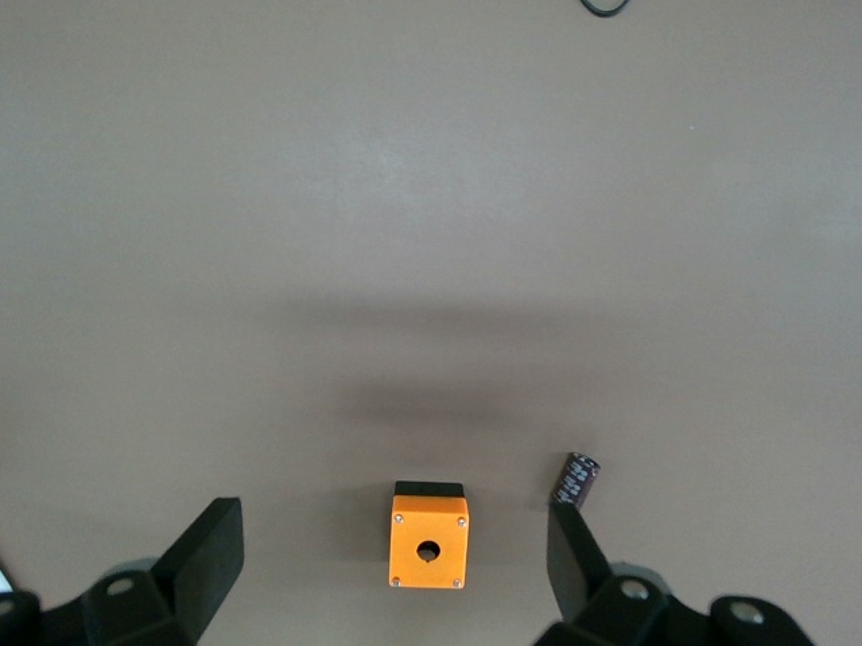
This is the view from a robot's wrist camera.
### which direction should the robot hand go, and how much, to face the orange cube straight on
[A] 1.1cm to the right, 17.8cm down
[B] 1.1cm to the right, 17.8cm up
A

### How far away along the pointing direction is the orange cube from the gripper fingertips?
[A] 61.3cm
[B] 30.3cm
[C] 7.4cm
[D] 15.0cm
B

